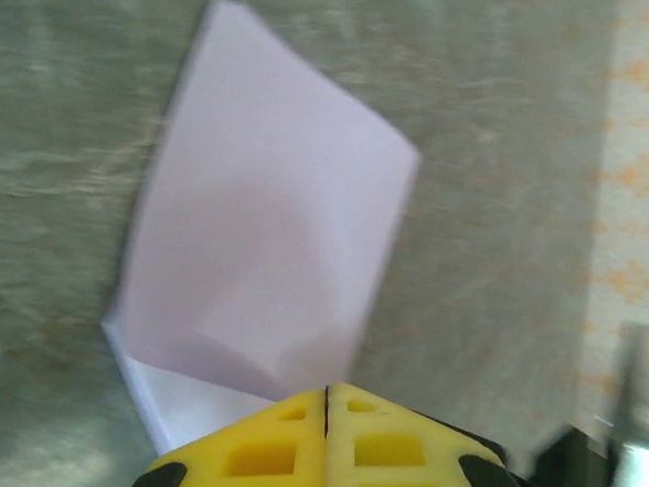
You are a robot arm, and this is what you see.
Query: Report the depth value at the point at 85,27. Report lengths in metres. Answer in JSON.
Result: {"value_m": 0.094}
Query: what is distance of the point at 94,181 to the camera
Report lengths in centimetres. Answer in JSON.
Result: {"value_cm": 9.8}
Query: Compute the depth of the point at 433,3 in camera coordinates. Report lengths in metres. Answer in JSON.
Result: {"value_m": 0.201}
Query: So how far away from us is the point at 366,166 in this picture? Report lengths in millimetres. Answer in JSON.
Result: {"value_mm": 173}
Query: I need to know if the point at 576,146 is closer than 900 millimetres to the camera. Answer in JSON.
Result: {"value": true}
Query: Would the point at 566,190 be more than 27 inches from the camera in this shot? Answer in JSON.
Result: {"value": false}
